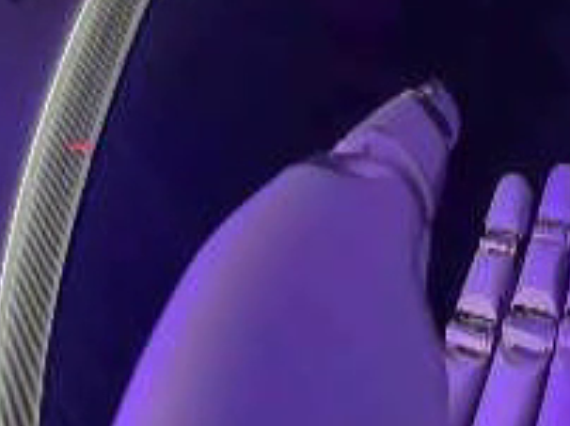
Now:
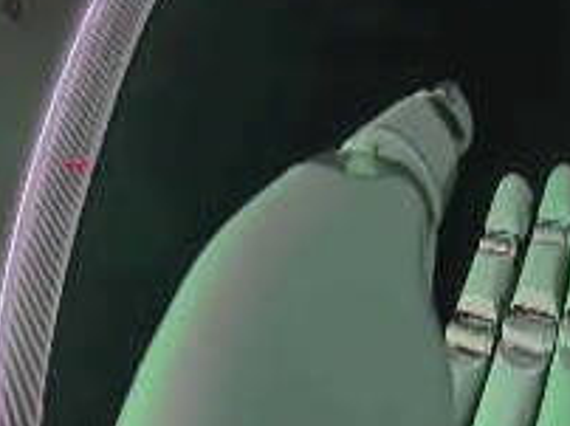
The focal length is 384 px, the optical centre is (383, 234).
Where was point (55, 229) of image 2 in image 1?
[54, 213]
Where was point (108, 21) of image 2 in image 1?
[109, 5]
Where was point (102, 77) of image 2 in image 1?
[103, 61]
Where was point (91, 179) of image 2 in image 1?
[91, 162]
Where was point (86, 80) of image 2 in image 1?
[86, 64]
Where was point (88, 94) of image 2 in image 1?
[89, 78]
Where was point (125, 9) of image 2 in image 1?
out of view
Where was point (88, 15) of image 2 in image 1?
out of view
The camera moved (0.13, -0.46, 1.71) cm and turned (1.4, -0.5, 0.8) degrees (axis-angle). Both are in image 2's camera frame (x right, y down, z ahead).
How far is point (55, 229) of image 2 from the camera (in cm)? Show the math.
Same point in image 1: (54, 213)
Lens distortion: too large to triangulate
Depth ≈ 108.5 cm
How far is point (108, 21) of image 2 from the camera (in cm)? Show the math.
Same point in image 1: (109, 5)
Lens distortion: too large to triangulate
Depth ≈ 122.2 cm
